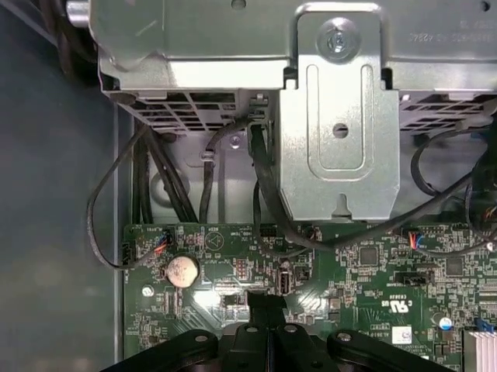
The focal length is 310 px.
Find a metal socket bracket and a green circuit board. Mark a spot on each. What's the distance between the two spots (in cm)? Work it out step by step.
Metal socket bracket: at (338, 125), depth ≈ 12.4 cm
Green circuit board: at (378, 288), depth ≈ 20.6 cm
Difference across the image ≈ 10.6 cm
Depth difference = 20.6 − 12.4 = 8.2 cm
Distance = √(difference across the image² + depth difference²) = √(10.6² + 8.2²) = 13.4 cm
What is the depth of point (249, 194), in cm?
22.0
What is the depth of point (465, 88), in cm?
12.9
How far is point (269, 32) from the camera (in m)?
0.125
